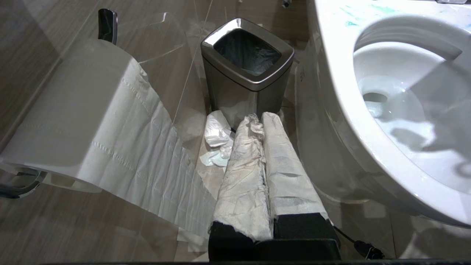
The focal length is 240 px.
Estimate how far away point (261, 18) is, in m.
1.015
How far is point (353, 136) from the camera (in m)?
0.376
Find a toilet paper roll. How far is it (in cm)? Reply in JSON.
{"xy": [95, 136], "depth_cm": 15.7}
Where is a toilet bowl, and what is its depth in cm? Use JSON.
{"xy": [383, 71], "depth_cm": 59.3}
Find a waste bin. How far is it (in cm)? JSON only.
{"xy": [247, 55], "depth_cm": 72.8}
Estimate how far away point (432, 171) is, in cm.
45.6
